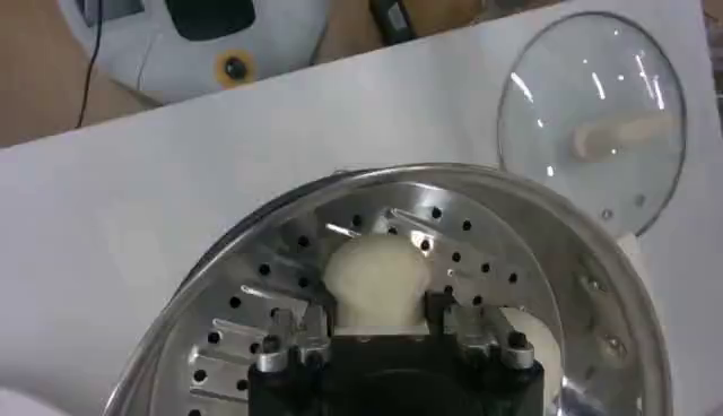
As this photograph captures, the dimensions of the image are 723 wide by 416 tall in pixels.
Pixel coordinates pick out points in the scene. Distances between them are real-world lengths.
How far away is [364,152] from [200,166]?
0.529 ft

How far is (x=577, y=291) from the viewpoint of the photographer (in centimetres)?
24.1

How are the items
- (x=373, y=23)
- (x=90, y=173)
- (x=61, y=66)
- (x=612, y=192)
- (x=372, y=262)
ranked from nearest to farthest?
1. (x=372, y=262)
2. (x=90, y=173)
3. (x=612, y=192)
4. (x=61, y=66)
5. (x=373, y=23)

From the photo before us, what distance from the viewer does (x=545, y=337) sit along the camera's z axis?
0.735 feet

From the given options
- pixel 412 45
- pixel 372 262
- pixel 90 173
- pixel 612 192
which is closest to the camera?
pixel 372 262

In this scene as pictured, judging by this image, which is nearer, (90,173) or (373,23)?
(90,173)

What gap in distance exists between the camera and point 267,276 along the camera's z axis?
0.21 m

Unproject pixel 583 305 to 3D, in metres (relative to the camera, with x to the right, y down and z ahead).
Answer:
(0.145, 0.061, 0.241)

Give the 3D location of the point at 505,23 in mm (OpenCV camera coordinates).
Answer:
(167, -225, 432)

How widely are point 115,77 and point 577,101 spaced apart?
2.805ft

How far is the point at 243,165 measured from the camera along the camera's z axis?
13.97 inches

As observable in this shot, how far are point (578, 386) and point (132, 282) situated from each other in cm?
37.2

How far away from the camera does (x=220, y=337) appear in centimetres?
21.0

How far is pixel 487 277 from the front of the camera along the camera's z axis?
257 mm

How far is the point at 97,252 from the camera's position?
32.2 centimetres

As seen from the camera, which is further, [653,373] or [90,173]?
[90,173]

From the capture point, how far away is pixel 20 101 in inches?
32.17

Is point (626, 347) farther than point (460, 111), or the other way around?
point (460, 111)

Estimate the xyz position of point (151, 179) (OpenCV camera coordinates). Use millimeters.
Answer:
(-194, -31, 333)

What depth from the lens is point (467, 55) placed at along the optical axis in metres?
0.42

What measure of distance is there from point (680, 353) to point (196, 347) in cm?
63.9

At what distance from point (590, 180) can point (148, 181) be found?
502mm

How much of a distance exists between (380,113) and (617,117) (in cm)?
32.6
